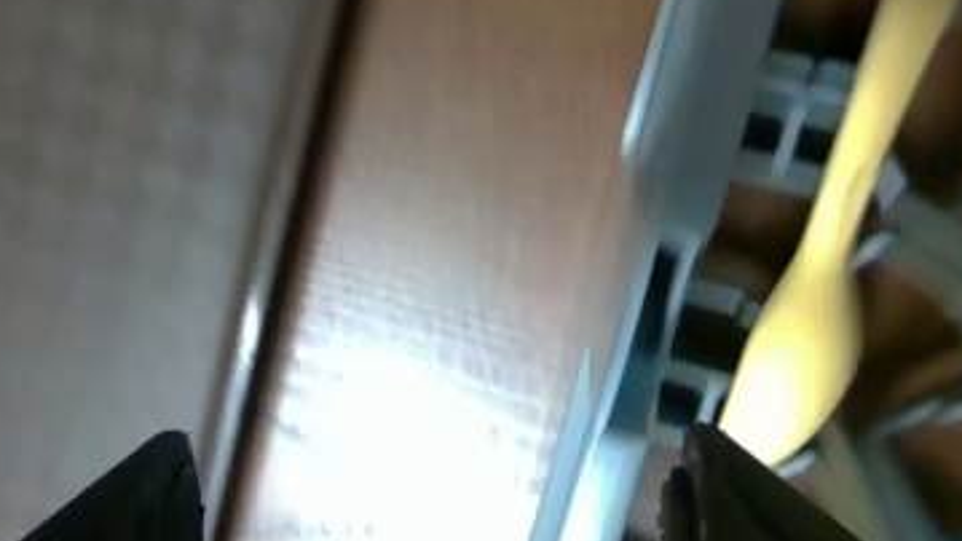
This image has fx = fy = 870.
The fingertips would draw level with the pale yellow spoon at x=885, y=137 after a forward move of 9.3 cm.
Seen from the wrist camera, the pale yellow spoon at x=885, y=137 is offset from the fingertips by 9.4 cm right.
